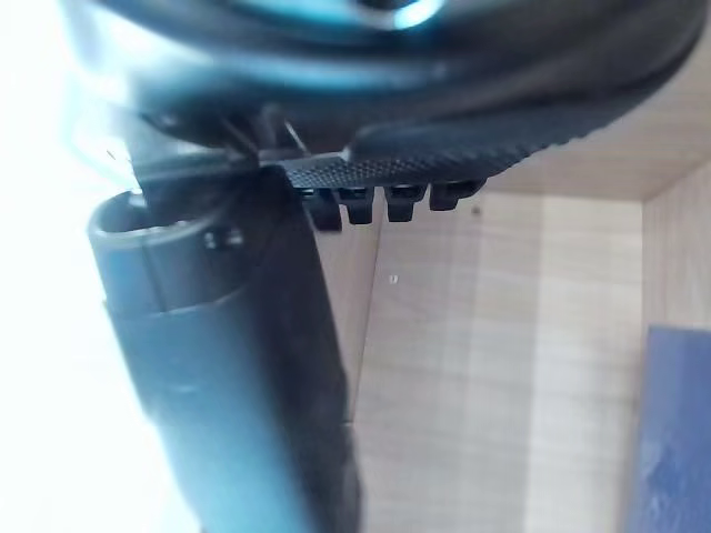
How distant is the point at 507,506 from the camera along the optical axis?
396mm

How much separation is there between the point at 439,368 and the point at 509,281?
0.145 m

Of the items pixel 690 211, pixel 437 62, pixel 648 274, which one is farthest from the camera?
pixel 648 274

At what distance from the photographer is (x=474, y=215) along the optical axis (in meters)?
0.456

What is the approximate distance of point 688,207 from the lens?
1.154 ft

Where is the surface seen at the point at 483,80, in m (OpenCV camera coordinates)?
(0.015, -0.023, 0.041)

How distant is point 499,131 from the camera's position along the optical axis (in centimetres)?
4.6

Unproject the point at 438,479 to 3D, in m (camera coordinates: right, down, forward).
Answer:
(0.092, 0.256, 0.409)

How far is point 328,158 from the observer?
5.1 centimetres

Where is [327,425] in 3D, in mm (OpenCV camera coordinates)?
(-7, 29, 63)

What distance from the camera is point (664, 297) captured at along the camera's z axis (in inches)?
14.99

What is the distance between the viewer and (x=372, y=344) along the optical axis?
0.441 metres

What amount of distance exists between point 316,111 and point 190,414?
0.050 meters

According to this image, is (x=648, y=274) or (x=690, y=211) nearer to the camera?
(x=690, y=211)

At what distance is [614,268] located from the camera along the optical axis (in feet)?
1.416

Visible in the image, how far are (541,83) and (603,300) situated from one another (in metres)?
0.483

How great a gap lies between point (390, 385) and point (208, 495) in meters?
0.394

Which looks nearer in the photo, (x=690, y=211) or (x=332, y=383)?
(x=332, y=383)

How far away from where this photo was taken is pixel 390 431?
0.422m

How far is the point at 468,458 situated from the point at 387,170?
1.466 feet

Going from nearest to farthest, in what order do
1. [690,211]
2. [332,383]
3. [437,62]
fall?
[437,62]
[332,383]
[690,211]

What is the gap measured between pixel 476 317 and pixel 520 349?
67 mm

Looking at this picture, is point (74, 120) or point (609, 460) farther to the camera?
point (609, 460)
